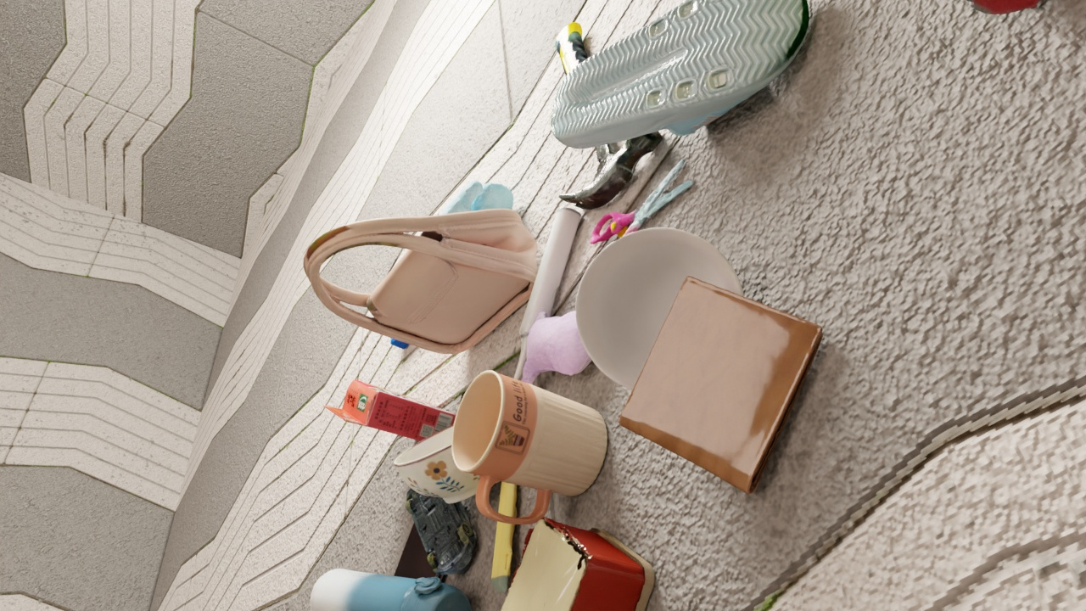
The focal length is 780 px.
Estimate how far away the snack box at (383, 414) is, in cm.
93.3
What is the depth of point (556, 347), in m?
0.709
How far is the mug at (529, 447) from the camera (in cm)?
64.4
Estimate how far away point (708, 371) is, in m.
0.501
